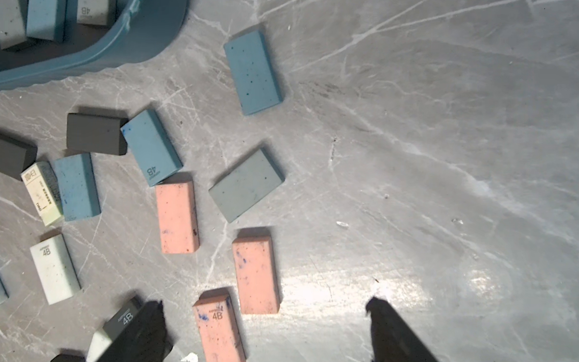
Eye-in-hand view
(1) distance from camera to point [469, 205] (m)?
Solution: 0.196 m.
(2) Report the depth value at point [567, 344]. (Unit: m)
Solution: 0.201 m.
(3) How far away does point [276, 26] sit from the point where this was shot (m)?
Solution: 0.196 m.
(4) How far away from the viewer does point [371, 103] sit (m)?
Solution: 0.195 m.
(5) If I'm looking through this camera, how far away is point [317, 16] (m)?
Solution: 0.191 m.
